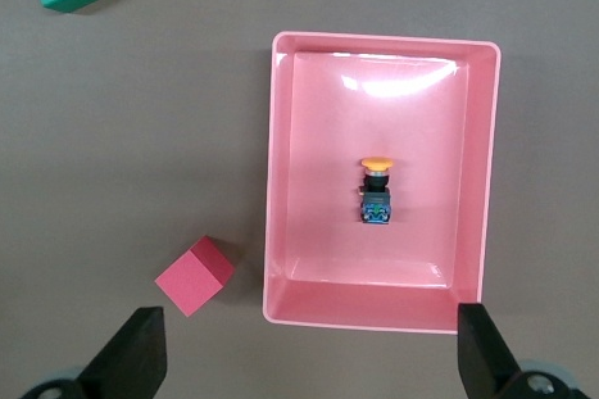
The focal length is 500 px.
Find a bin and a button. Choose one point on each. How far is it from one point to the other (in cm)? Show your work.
Bin: at (276, 208), depth: about 57.6 cm
Button: at (376, 190), depth: about 60.5 cm
Gap across the image: about 11.9 cm
Depth gap = 60.5 - 57.6 = 2.9 cm
Distance = sqrt(gap across the image^2 + depth gap^2) = sqrt(11.9^2 + 2.9^2) = 12.2 cm
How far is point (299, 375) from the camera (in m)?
0.661
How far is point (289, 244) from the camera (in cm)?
64.3
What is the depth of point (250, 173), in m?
0.639
